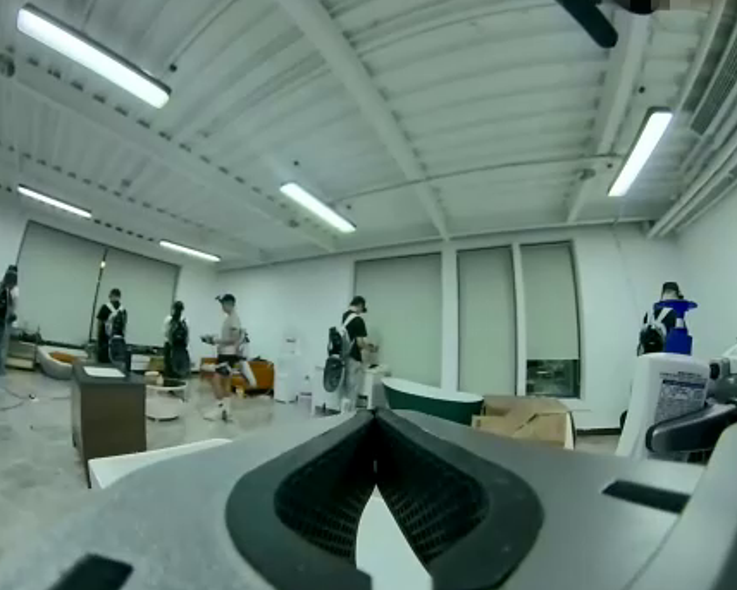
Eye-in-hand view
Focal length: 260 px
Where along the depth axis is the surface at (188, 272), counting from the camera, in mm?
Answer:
5310 mm.
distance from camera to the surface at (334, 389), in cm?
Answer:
306.4 cm.
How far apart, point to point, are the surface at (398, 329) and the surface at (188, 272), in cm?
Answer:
495.1 cm.
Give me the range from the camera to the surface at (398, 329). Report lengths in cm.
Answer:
387.2 cm.
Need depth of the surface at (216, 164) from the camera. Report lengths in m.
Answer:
2.312 m.
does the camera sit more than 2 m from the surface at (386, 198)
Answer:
Yes.
